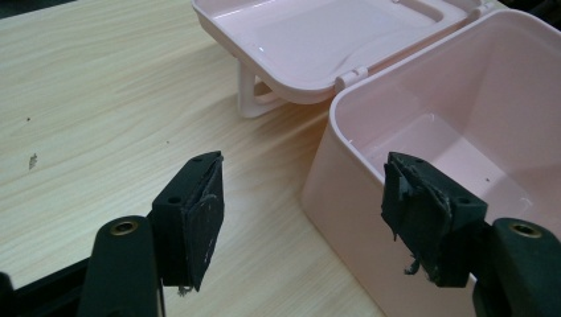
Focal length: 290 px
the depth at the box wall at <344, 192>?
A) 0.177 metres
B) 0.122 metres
A)
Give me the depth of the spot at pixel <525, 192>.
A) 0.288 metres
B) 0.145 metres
A)
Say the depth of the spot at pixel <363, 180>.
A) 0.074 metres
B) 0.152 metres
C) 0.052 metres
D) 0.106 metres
B)
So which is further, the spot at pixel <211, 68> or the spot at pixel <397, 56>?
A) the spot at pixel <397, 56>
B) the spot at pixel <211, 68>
B)
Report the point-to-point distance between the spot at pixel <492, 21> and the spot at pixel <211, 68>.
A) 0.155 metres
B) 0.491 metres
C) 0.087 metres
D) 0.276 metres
D)
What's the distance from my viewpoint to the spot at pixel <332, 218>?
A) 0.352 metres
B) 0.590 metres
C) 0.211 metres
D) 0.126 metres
C)
